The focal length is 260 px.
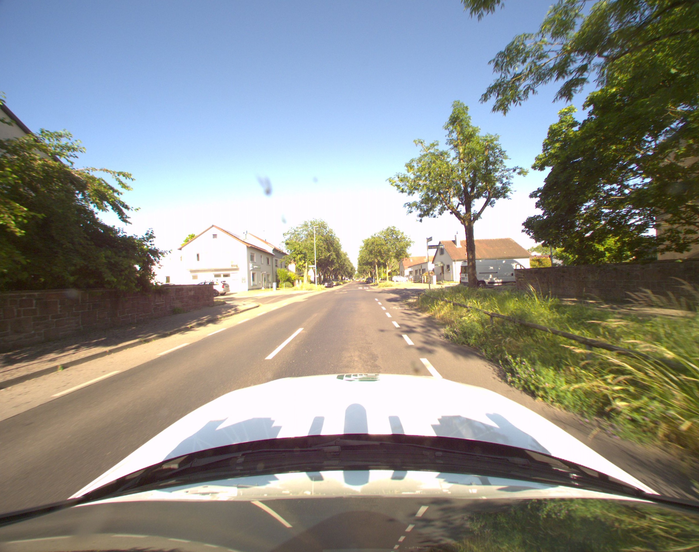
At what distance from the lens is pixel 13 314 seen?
6504mm

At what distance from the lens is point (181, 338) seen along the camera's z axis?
7609mm

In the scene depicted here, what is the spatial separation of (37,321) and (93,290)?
1.59 m

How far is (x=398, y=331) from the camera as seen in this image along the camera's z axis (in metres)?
7.18

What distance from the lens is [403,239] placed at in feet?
117

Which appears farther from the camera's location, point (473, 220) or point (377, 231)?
point (377, 231)

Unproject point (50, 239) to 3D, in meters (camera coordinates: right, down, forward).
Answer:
(-9.33, -1.06, 8.03)

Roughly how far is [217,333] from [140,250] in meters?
4.35

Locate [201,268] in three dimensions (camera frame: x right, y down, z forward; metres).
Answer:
(-19.85, -0.83, 33.90)

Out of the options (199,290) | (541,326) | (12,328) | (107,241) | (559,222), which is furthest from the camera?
(199,290)

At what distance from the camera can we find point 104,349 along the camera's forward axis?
6310 mm

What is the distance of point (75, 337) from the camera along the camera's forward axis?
299 inches

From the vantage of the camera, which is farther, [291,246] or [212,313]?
[291,246]

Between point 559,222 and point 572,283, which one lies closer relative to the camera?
point 559,222

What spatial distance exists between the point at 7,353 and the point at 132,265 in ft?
10.2

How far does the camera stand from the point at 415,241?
119 feet

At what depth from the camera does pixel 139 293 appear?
10.4 metres

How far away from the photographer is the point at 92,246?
25.6ft

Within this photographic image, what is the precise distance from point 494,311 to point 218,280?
29.3m

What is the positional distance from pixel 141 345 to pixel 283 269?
41.9 metres

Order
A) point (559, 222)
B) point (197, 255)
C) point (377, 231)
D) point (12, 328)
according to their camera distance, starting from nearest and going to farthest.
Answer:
point (12, 328) < point (559, 222) < point (377, 231) < point (197, 255)

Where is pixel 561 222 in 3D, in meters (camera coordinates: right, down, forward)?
(8.22, -2.04, 10.35)

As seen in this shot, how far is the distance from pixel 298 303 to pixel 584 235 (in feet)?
52.0
